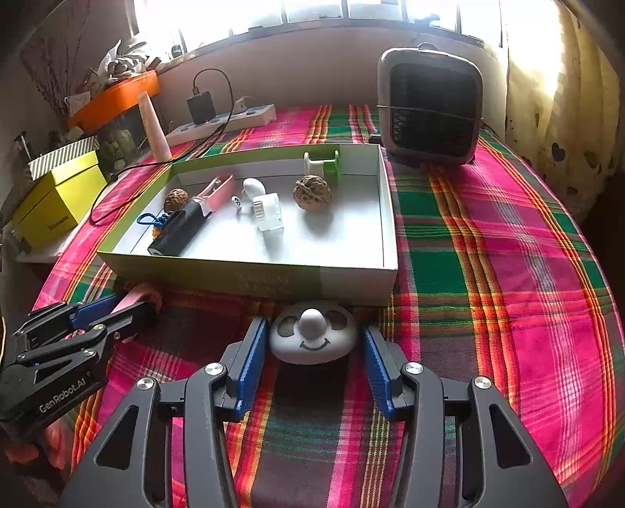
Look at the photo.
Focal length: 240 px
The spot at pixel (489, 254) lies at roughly 147 mm from the camera.
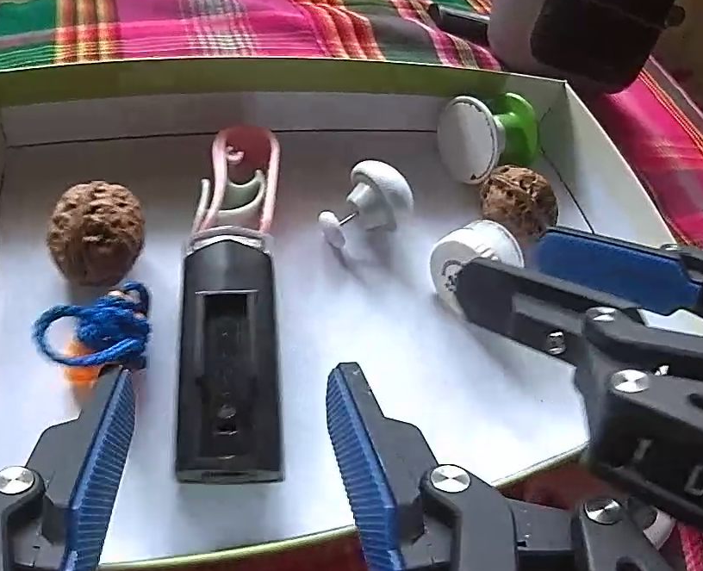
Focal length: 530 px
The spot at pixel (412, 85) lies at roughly 198 mm from the camera.
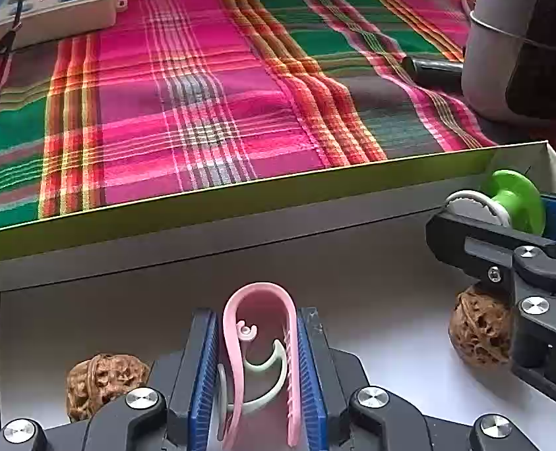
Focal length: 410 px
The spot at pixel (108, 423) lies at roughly 69 mm from the camera.
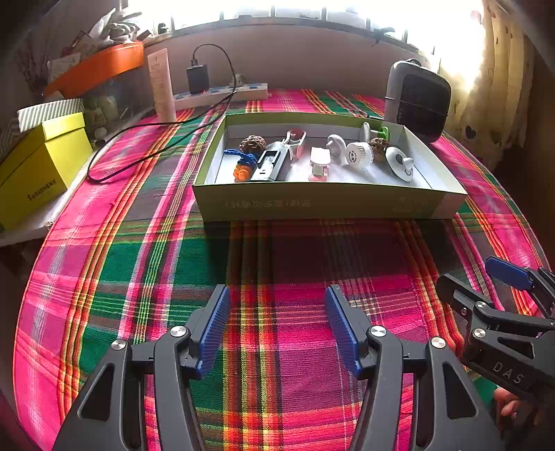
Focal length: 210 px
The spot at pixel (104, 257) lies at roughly 138 mm from the camera.
